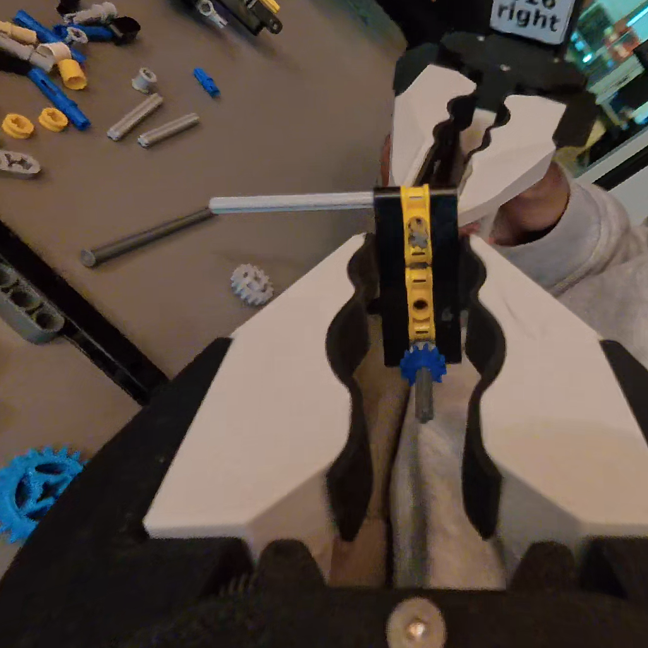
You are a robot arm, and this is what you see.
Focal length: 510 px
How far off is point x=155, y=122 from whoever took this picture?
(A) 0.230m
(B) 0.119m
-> A
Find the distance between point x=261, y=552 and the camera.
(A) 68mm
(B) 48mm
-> A
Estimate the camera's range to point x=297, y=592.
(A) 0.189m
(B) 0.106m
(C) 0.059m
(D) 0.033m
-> C
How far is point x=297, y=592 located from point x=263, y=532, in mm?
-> 11mm
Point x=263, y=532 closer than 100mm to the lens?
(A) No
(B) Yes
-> B
